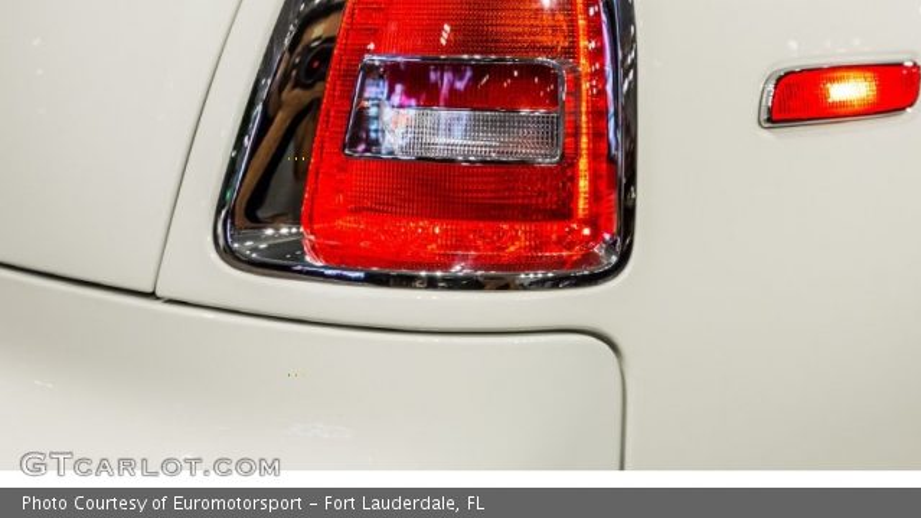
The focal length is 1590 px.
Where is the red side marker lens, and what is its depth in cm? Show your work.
Position in the image: (843, 93)
Edges: (770, 104), (920, 82)
Apparent size = sqrt((920 - 770)^2 + (104 - 82)^2) = 152 px
Physical size ≈ 10.2 cm
Depth = focal length * physical size / apparent size = 1590 * 10.2 / 152 = 106.7 cm
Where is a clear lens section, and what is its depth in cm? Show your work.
Position in the image: (440, 113)
Edges: (353, 110), (561, 113)
Apparent size = sqrt((561 - 353)^2 + (113 - 110)^2) = 208 px
Physical size ≈ 13.8 cm
Depth = focal length * physical size / apparent size = 1590 * 13.8 / 208 = 105.5 cm
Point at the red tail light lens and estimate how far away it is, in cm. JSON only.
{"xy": [466, 98], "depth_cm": 105.6}
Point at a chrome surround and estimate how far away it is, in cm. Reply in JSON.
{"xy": [319, 35], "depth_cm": 106.8}
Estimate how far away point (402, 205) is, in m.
1.07
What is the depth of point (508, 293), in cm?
106.2
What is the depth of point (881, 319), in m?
1.10
